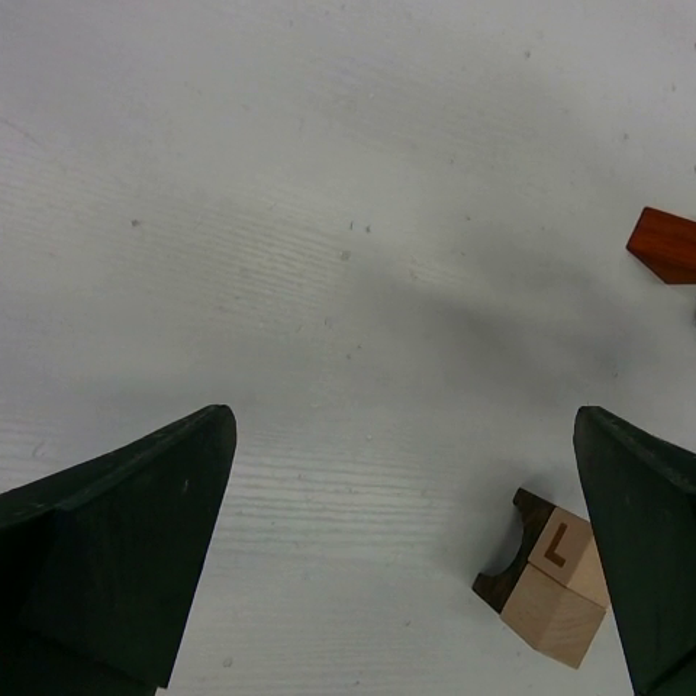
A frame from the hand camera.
<question>Would pushing the light tan block at <557, 622> toward the gripper mean moving it rightward in the camera's view? Return JSON.</question>
<answer>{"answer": "no"}</answer>
<question>For someone facing the lens head-on, which arm, right or left, would have to reach across their body to touch the light tan block at <557, 622>? Return JSON.</question>
<answer>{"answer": "right"}</answer>
